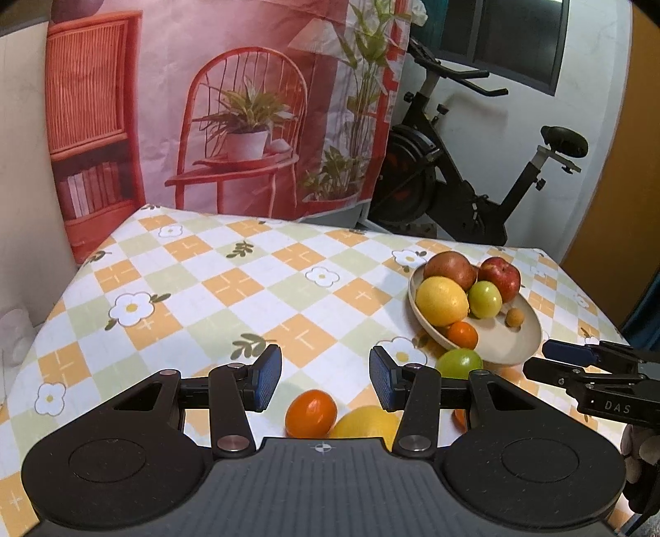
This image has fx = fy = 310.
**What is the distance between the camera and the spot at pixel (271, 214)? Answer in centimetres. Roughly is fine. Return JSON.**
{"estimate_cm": 102}

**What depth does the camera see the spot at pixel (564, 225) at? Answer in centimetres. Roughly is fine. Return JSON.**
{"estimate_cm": 113}

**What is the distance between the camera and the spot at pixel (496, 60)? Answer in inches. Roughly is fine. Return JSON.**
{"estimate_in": 44}

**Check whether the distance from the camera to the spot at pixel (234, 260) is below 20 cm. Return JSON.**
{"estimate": false}

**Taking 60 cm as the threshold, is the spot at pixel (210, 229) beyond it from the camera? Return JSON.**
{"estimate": false}

